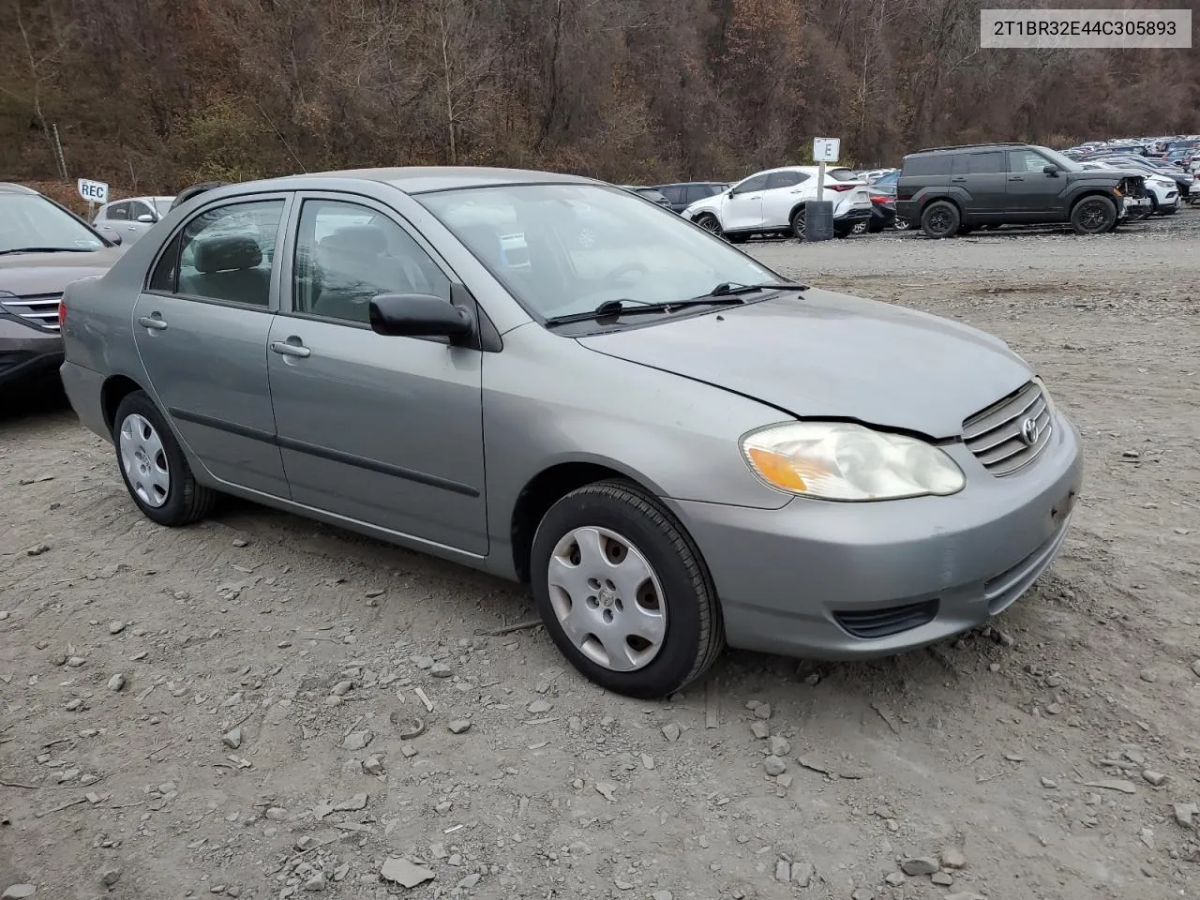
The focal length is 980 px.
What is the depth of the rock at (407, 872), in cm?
239.3
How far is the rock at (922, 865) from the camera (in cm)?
231.2
